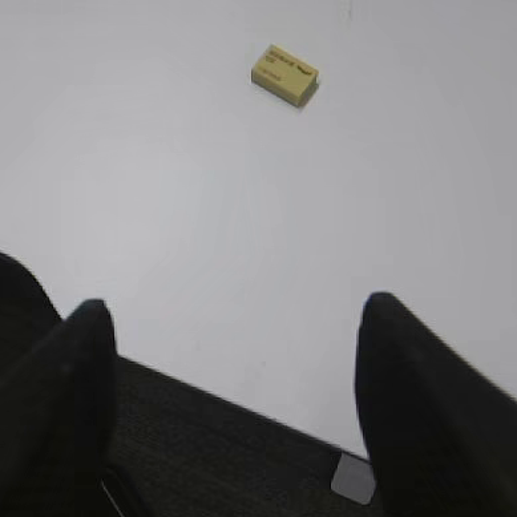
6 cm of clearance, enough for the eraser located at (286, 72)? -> Yep
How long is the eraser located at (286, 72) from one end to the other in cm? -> 3.8 cm
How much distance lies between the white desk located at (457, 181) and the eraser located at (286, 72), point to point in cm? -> 11.0 cm
